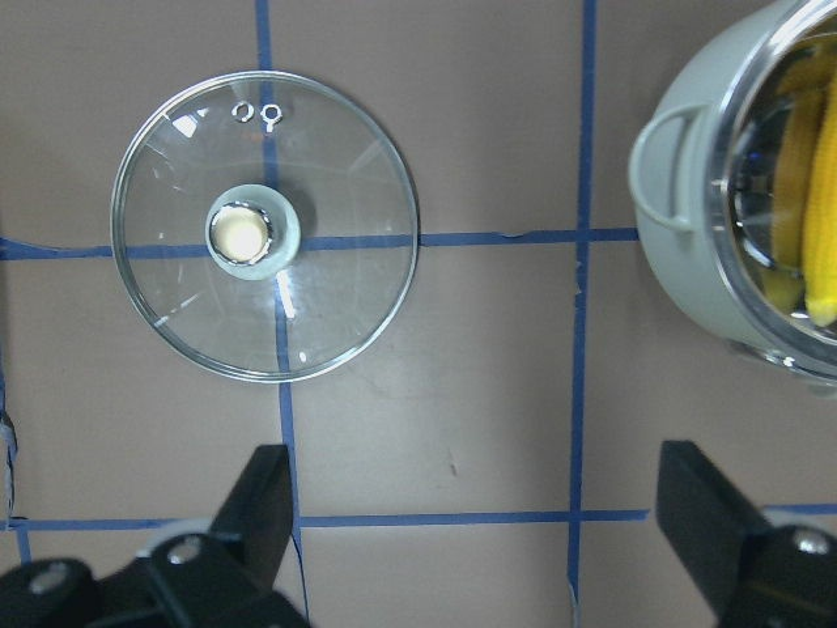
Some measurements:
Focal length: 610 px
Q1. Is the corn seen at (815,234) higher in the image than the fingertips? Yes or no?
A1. yes

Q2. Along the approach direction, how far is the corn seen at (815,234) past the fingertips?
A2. 0.25 meters

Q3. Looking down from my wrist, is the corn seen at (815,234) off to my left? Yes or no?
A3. no

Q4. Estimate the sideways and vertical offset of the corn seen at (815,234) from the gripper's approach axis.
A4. right: 0.23 meters, then up: 0.04 meters

